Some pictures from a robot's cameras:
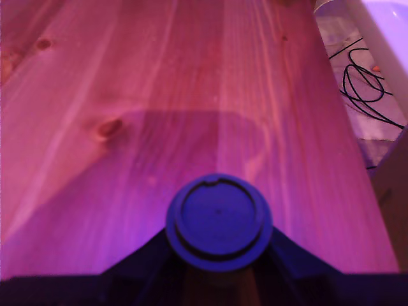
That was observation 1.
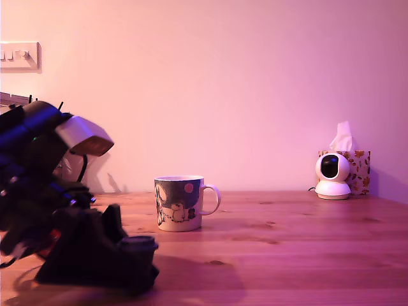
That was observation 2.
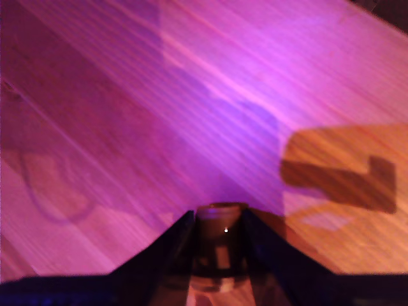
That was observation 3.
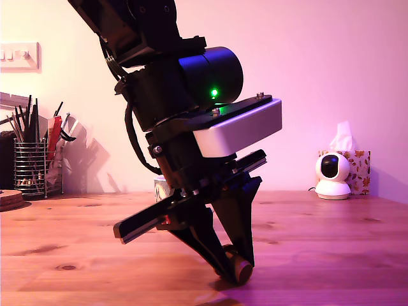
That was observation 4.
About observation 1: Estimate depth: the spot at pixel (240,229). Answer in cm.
9.0 cm
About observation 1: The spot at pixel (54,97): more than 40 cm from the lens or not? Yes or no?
no
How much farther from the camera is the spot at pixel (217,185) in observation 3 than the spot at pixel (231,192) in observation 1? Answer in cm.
4.1 cm
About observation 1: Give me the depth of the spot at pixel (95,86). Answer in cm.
19.2 cm
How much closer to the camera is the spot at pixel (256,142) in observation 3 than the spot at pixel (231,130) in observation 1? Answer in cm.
4.7 cm
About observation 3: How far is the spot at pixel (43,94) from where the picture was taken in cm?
17.2 cm
